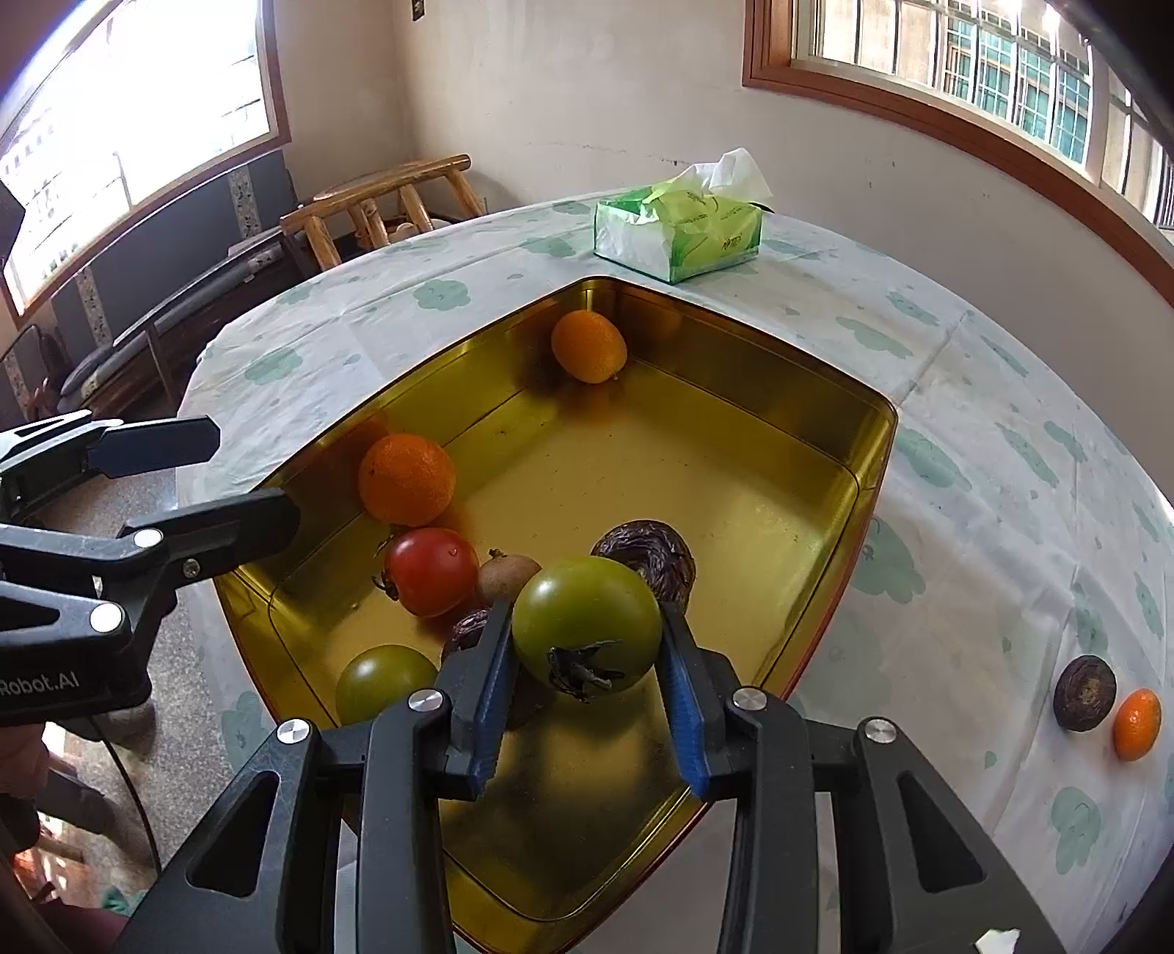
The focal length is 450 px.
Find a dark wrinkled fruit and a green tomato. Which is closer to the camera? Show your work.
Dark wrinkled fruit: at (650, 548), depth ≈ 14.1 cm
Green tomato: at (585, 617), depth ≈ 9.6 cm
Comparison: 9.6 < 14.1
Closer to the camera: green tomato
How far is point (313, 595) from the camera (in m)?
0.162
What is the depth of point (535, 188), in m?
1.357
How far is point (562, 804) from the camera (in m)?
0.117
